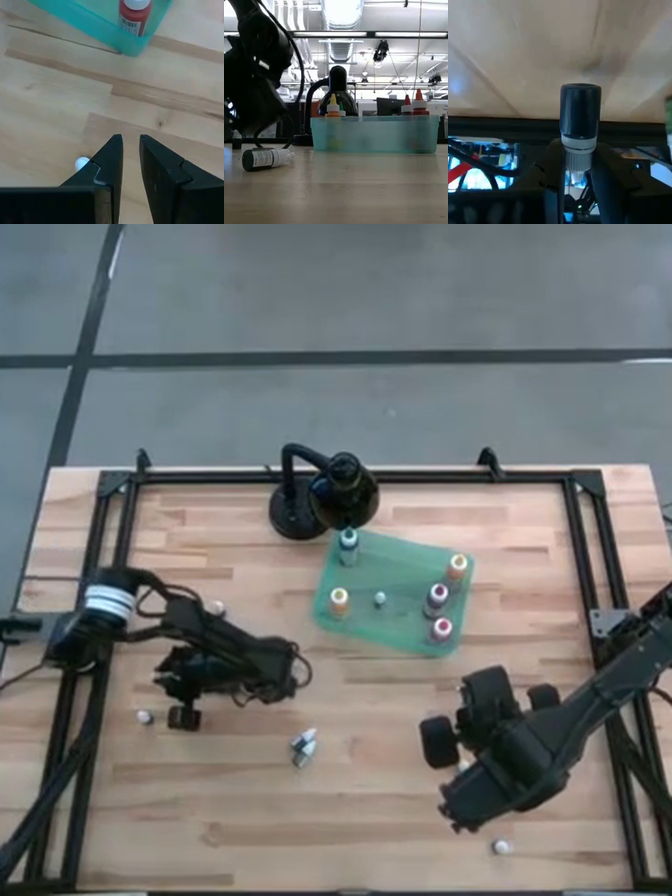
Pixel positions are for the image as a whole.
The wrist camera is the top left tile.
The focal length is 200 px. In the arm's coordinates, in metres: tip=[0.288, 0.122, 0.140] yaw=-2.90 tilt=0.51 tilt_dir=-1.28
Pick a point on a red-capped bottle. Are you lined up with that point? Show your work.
Red-capped bottle: pixel (134, 15)
Spot straight below the gripper: (127, 143)
Error right in the image ~ 0.006 m
Error up in the image ~ 0.129 m
Image right, in the arm's axes = (cos(yaw), sin(yaw)) = (cos(-2.90), sin(-2.90)) = (-0.971, -0.239)
Image up, in the arm's axes = (-sin(yaw), cos(yaw)) = (0.239, -0.971)
Move = error right * image right + error up * image up = 0.006 * (-0.971, -0.239) + 0.129 * (0.239, -0.971) = (0.025, -0.127) m
New position = tip + move = (0.288, 0.122) + (0.025, -0.127) = (0.313, -0.005) m
Length of the move = sqrt(0.025**2 + (-0.127)**2) = 0.129 m
Lined up (within 0.02 m)? 0.129 >= 0.02, so no
